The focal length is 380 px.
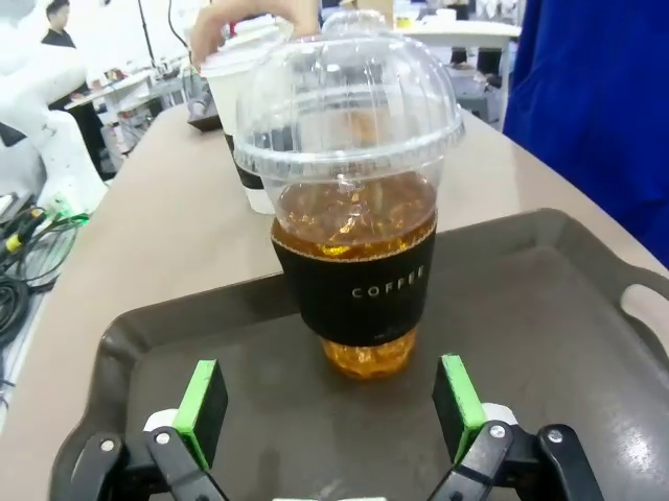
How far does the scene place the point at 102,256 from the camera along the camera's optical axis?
0.369 m

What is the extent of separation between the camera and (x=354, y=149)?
0.378ft

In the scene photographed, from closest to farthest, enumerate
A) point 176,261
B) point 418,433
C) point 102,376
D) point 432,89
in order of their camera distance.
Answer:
point 432,89
point 418,433
point 102,376
point 176,261

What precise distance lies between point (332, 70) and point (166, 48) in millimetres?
2778

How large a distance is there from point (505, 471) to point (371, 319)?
9.4 cm

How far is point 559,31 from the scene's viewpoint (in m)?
0.372

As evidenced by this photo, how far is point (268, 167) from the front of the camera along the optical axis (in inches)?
4.89

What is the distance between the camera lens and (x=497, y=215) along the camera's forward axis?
33.7 centimetres

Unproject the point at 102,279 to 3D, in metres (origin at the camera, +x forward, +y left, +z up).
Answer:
(0.336, 0.236, -0.018)

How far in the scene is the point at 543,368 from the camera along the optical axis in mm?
204

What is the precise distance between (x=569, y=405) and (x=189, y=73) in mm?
2517

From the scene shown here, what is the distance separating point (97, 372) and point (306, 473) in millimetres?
154

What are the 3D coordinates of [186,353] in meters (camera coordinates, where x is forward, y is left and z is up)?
(0.248, 0.105, -0.065)

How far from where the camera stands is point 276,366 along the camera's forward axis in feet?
0.767

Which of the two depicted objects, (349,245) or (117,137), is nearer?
(349,245)

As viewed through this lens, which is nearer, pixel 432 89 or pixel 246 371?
pixel 432 89

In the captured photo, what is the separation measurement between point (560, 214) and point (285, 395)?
25.7 centimetres

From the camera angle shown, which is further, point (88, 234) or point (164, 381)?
point (88, 234)

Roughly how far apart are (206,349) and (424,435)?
6.12 inches

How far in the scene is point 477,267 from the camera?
281 millimetres

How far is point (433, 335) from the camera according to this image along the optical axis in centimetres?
23.8

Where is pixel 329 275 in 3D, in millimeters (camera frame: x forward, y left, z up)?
(152, 2, -5)

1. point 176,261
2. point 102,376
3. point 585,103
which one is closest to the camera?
point 102,376
